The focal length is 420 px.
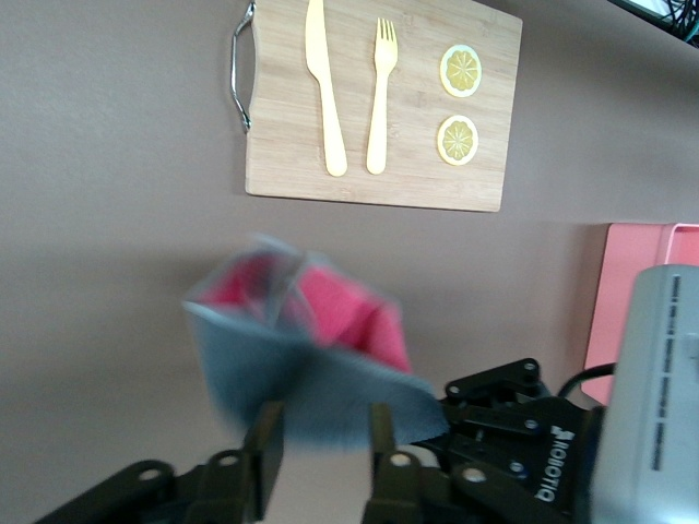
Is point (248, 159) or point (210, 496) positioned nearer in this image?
point (210, 496)

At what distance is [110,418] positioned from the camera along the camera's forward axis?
0.412 meters

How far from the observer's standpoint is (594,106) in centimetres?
64.2

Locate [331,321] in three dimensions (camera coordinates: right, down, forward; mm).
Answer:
(-11, 28, 217)

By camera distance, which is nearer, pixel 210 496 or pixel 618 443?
pixel 210 496

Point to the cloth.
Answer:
(300,349)

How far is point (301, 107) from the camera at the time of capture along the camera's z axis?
1.421 ft

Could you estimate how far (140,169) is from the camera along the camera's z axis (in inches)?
15.17

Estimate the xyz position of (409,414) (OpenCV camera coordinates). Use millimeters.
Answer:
(24, 64, 184)

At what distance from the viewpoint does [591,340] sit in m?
0.742

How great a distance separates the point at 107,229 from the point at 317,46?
0.886 feet

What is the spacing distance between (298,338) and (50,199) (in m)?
0.312

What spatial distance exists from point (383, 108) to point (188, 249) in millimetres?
261

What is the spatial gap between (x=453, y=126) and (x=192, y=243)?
34.0cm

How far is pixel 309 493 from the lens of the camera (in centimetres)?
53.6

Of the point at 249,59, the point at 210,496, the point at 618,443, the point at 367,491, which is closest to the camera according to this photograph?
the point at 210,496

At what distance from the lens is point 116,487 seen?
0.103 m

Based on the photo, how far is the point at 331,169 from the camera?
459 millimetres
